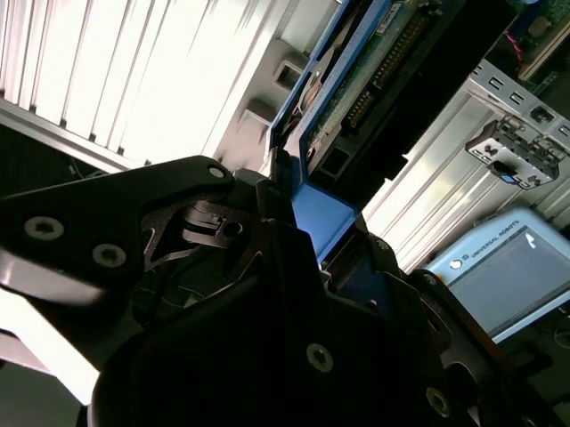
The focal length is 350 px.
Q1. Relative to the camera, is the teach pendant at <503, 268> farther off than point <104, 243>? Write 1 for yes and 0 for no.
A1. 1

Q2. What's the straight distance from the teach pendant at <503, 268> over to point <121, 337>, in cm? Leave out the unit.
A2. 60.4

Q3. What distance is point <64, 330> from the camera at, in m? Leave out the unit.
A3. 0.064

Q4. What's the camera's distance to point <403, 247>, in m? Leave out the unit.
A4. 0.562

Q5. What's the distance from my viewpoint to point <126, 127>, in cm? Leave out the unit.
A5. 47.1

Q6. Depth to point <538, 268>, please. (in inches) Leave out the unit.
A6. 21.4

